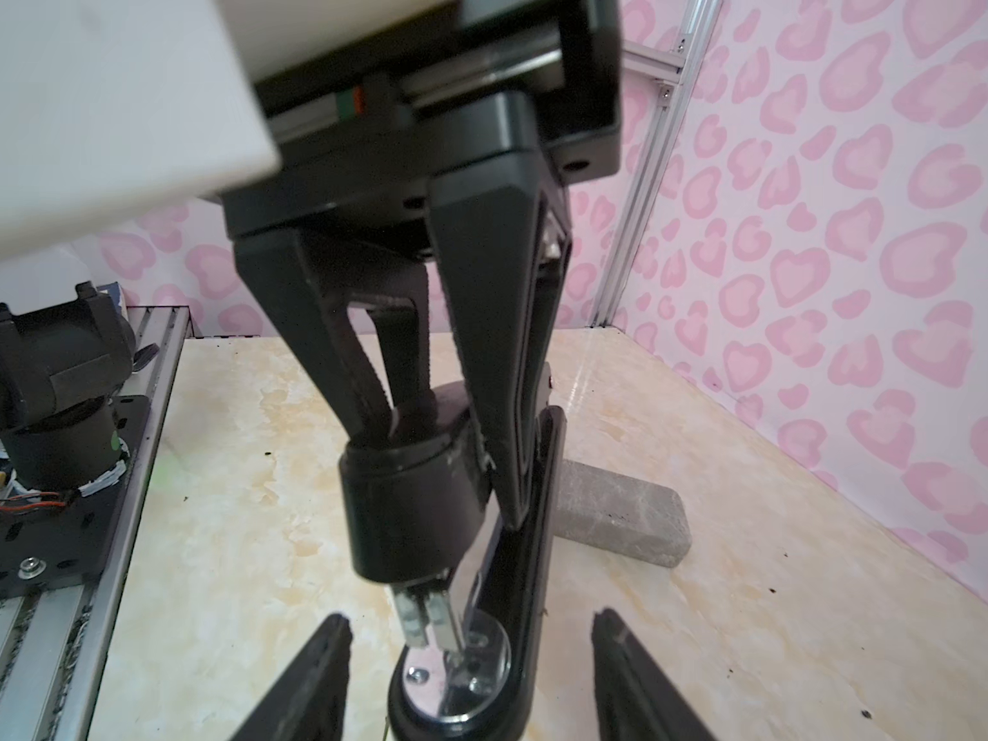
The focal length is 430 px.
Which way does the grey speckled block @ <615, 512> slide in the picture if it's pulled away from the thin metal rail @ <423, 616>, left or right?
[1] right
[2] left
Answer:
1
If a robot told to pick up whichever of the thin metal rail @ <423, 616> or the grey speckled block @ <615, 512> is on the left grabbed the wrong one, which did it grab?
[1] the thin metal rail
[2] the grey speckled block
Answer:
2
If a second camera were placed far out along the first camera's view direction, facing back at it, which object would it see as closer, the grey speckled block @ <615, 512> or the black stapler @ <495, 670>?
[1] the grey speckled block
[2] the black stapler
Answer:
1
